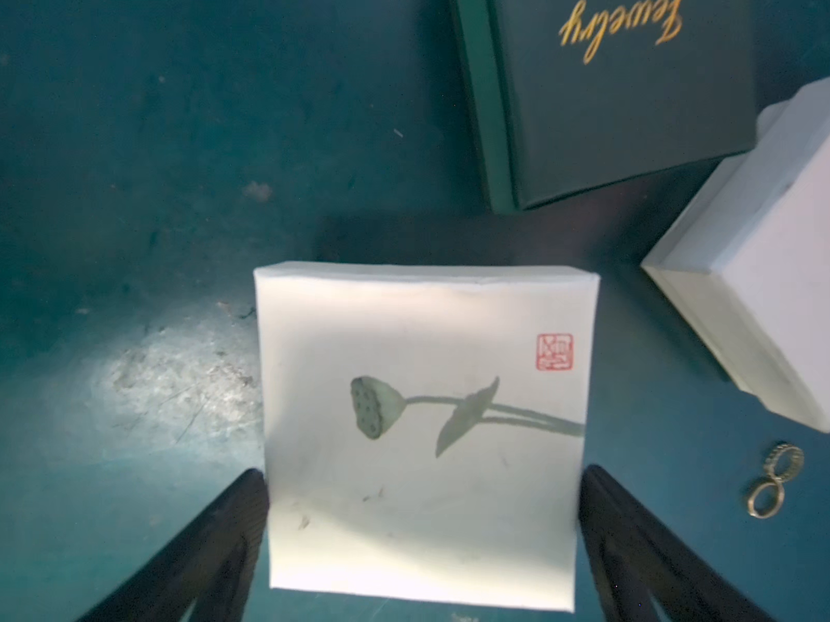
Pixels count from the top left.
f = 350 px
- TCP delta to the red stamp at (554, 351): Right: 0.04 metres, up: 0.04 metres and forward: 0.01 metres
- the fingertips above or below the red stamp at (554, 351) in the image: Below
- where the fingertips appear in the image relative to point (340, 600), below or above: Above
